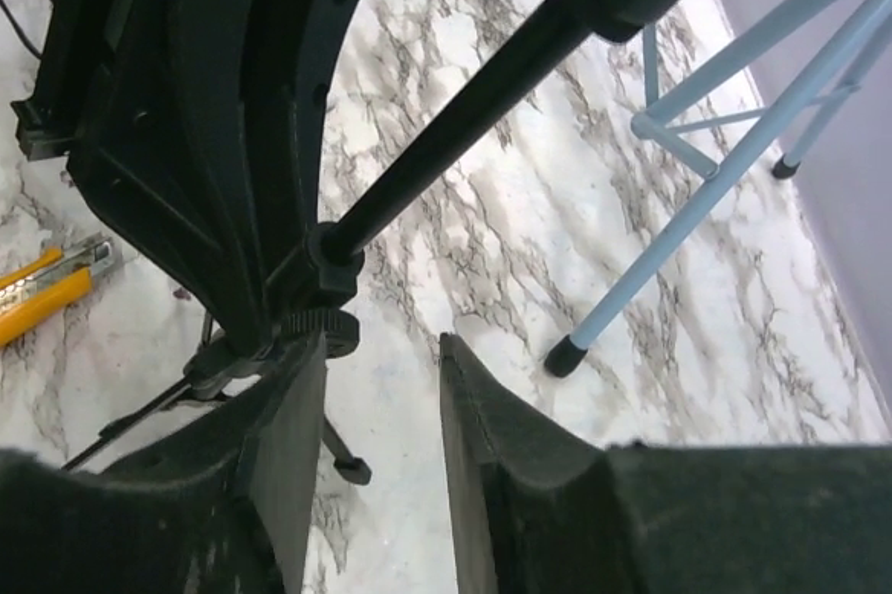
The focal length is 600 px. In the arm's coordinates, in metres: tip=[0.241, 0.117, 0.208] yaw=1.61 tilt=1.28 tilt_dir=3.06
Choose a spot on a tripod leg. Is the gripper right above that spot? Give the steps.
Tripod leg: at (353, 469)
Spot straight below the gripper: (256, 439)
Offset right in the image: about 0.049 m
Offset up in the image: about -0.015 m
Image right, in the arm's axes = (cos(yaw), sin(yaw)) = (cos(1.61), sin(1.61)) = (-0.039, 0.999)
Image up, in the arm's axes = (-sin(yaw), cos(yaw)) = (-0.999, -0.039)
Move = offset right * image right + offset up * image up = 0.049 * (-0.039, 0.999) + (-0.015) * (-0.999, -0.039) = (0.013, 0.050) m
Target = tip + move = (0.241, 0.117) + (0.013, 0.050) = (0.254, 0.167) m
Distance to move = sqrt(0.013^2 + 0.050^2) = 0.052 m
Lined up (within 0.02 m)? 0.052 >= 0.02, so no
